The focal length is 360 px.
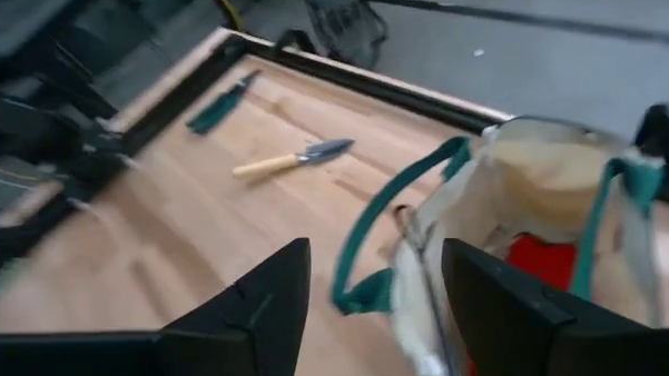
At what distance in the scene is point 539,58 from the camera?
5.274 ft

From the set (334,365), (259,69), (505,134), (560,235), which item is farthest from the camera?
(259,69)

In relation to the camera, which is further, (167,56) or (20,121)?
(167,56)

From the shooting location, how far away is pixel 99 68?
3.252 metres

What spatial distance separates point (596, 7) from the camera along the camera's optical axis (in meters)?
1.657

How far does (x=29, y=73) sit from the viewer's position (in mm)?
989

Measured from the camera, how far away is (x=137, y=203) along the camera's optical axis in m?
0.607

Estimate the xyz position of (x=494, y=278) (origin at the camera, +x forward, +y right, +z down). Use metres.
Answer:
(0.076, 0.034, 0.019)

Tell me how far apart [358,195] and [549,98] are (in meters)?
1.384

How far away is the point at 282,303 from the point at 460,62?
1938 mm

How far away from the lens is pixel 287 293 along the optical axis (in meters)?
0.078

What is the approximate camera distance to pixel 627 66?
1409 millimetres

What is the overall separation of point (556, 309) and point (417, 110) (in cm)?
44.0

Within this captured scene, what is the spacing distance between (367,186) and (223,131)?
1.016 feet

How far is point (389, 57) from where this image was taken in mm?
2025

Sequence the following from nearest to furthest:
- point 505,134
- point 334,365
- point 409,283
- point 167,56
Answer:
point 409,283
point 505,134
point 334,365
point 167,56

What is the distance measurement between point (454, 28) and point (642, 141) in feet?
6.087

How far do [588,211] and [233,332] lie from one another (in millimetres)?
295

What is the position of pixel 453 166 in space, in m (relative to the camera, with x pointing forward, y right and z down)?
(0.231, 0.077, -0.014)

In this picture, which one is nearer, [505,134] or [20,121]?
[505,134]

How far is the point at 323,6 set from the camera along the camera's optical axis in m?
1.648

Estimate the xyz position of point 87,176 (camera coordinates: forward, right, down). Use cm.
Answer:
(65.1, -43.5, -2.1)
